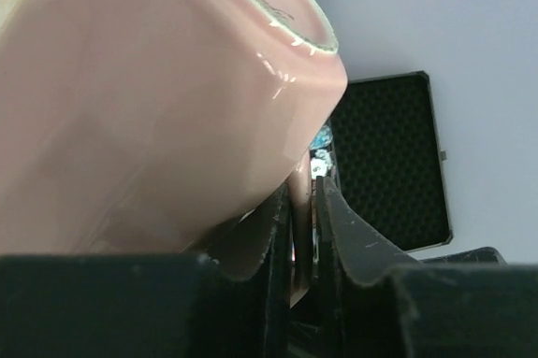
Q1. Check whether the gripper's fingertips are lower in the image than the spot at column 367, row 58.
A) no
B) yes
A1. B)

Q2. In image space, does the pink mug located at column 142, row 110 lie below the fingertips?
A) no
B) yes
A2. A)

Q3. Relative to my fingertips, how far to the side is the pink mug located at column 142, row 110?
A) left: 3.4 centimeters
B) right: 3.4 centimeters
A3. A)

